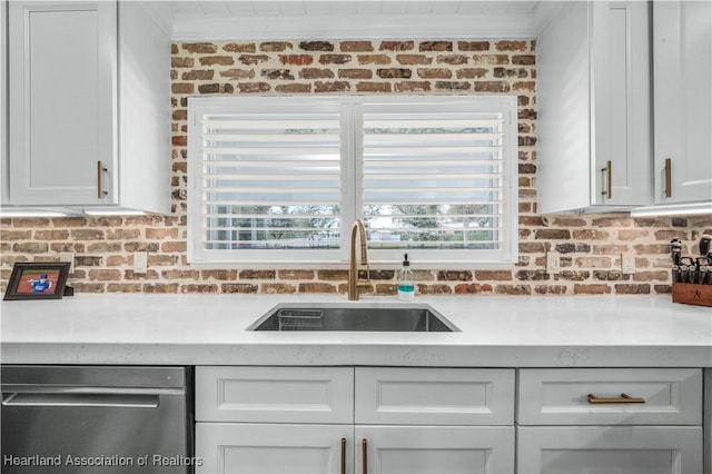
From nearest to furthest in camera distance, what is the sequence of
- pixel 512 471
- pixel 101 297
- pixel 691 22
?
pixel 512 471
pixel 691 22
pixel 101 297

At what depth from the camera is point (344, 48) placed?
6.90ft

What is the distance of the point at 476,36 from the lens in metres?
2.06

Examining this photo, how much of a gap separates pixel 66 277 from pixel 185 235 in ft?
1.97

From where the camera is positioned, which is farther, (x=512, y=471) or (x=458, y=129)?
(x=458, y=129)

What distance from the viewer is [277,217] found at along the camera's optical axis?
2.11 metres

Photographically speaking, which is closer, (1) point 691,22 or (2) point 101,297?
(1) point 691,22

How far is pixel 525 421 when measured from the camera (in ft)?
3.88

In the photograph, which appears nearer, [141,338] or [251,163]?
[141,338]

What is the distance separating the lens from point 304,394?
1.21 metres

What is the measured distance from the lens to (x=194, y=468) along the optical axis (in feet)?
4.01

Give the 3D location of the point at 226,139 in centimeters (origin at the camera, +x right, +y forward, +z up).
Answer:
(-69, 212, 52)

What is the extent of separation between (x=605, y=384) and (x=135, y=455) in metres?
1.43

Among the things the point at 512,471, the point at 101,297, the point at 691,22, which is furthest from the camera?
the point at 101,297

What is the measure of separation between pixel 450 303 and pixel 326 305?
59cm

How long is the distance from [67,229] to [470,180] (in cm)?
217

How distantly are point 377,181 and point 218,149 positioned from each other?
0.86 metres

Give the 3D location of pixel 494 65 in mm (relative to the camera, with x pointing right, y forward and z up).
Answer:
(727, 2088, 902)

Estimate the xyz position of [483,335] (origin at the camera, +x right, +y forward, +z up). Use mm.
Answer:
(412, 1287, -318)

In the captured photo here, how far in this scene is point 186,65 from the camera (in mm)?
2115

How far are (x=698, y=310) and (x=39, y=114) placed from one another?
291 centimetres

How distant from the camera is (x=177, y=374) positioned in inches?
46.9

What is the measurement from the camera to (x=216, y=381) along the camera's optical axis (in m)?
1.21
